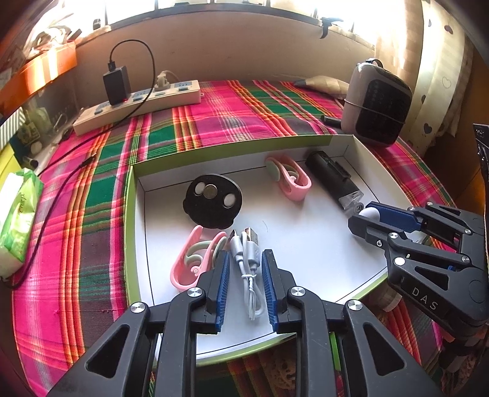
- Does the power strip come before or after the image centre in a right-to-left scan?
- after
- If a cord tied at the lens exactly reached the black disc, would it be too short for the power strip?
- yes
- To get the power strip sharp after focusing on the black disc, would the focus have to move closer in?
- no
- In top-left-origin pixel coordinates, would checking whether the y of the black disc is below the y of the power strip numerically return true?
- no
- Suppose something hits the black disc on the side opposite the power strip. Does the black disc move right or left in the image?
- left
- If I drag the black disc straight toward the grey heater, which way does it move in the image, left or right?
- right
